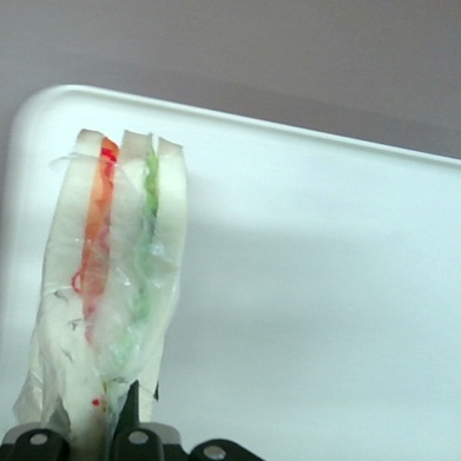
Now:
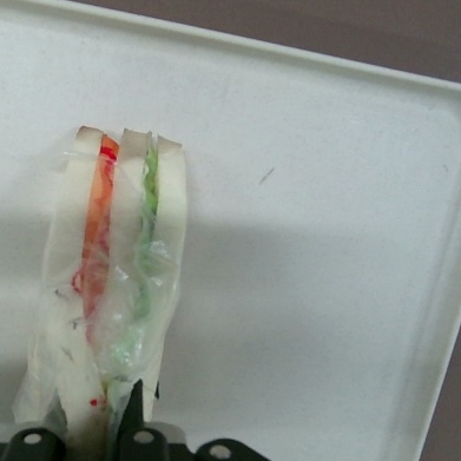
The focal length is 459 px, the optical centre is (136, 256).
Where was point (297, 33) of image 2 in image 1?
[427, 138]
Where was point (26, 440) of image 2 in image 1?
on the gripper
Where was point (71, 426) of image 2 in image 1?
moved
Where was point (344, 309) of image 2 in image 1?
[446, 330]
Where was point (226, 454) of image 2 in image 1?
on the gripper
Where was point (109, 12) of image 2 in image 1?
[302, 127]
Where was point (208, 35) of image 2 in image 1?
[366, 142]
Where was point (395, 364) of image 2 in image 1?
out of view
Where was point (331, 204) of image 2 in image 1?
[442, 255]
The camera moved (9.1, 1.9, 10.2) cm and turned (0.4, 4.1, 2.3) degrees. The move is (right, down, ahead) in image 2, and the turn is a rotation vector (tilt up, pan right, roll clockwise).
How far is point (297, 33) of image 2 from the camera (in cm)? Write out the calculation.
Same point in image 1: (427, 138)
Lens distortion: small
Corrected for the turn = (427, 138) rotated by (-0.4, -4.1, -2.3) degrees = (378, 136)
Disparity in y = 136 - 33 = 103 px
Pixels from centre = 136 - 256 = -120 px
Depth = (focal length * move down - pixels from centre * move ahead) / disparity = (459 * 1.9 - (-120) * 10.2) / 103 = (872.1 - (-1224)) / 103 = 2096.1 / 103 = 20.4 cm
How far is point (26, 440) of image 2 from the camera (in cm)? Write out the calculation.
Same point in image 1: it moves with the camera, so can't triangulate
Depth ≈ 11.6 cm
